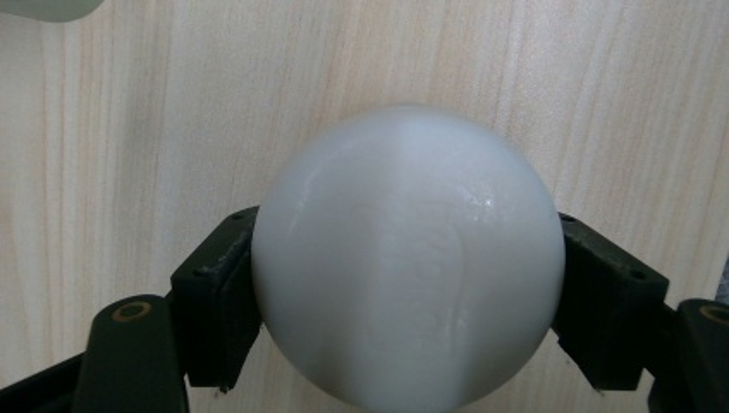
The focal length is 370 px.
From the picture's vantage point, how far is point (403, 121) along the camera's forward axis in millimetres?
71

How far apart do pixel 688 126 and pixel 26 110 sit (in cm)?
21.2

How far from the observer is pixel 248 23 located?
11.5 centimetres

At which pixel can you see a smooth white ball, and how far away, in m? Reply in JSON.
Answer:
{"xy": [408, 258], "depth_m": 0.068}

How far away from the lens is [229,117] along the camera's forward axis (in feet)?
0.39

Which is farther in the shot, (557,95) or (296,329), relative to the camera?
(557,95)

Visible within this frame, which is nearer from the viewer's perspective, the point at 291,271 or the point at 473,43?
the point at 291,271

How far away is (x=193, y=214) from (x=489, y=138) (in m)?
0.10

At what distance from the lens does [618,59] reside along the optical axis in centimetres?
11.4

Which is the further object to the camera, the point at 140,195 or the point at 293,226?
the point at 140,195

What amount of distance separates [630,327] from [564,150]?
0.07 meters

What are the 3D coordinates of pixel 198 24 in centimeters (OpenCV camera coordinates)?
(-5.2, -5.7, 11.5)

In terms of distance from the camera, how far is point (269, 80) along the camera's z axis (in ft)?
0.39

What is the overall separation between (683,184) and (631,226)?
0.02 metres

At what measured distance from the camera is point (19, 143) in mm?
122

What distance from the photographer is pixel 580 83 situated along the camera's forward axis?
116 mm

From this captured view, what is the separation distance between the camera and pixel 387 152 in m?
0.07

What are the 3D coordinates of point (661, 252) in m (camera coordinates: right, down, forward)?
(0.098, 0.015, 0.123)
